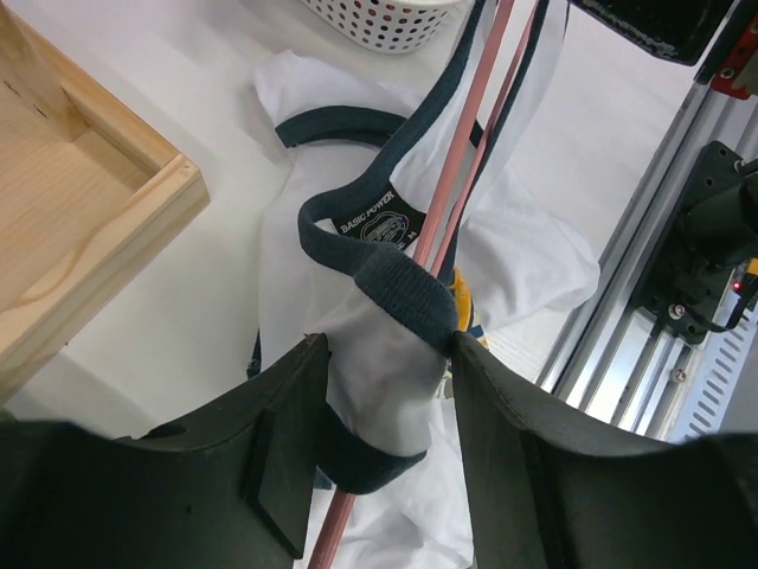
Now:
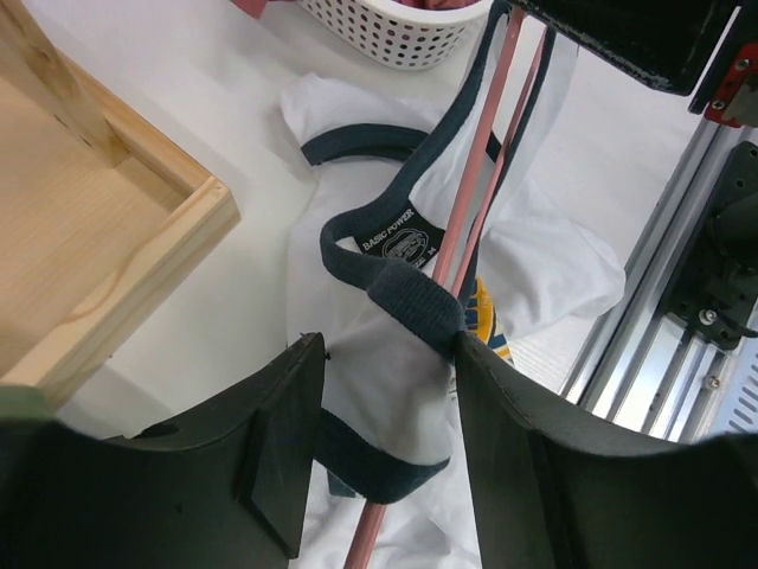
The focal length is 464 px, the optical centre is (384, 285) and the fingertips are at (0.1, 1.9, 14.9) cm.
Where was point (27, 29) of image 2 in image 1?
out of view
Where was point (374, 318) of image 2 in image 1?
[360, 306]
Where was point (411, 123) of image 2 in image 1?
[390, 108]
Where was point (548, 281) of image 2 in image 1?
[526, 273]
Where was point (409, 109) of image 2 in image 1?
[388, 93]
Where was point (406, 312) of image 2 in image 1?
[392, 300]
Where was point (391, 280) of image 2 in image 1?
[378, 265]
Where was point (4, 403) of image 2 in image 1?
out of view
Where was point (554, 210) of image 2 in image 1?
[532, 202]
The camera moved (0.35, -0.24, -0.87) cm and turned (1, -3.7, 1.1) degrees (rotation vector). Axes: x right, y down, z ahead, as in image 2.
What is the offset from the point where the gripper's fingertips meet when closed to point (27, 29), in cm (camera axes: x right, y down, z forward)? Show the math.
Match in image 1: out of view, so can't triangulate
Depth by eye ≈ 22.2 cm
Right of the camera ≈ -17.3 cm
Down from the camera ≈ -12.4 cm
Offset = (right, down, depth) − fingertips = (-17.3, -12.4, 22.2) − (0.1, 1.9, 14.9) = (-17.4, -14.3, 7.3) cm
Would closing now pinch that exact spot? no
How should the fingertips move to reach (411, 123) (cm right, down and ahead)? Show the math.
Match in image 1: (390, 108)
Lens distortion: small
Without the rotation = (390, 108) rotated by (-1, 3.7, -1.1) degrees = (417, 116)
Parallax in y = 116 − 123 = -7 px, too small to triangulate
Depth by eye ≈ 35.5 cm
Right of the camera = (x − centre x) × depth ÷ focal length = (411 − 384) × 35.5 ÷ 464 = 2.1 cm
Down from the camera = (y − centre y) × depth ÷ focal length = (123 − 285) × 35.5 ÷ 464 = -12.4 cm
Offset = (right, down, depth) − fingertips = (2.1, -12.4, 35.5) − (0.1, 1.9, 14.9) = (2.0, -14.3, 20.6) cm
Would closing now pinch that exact spot? no
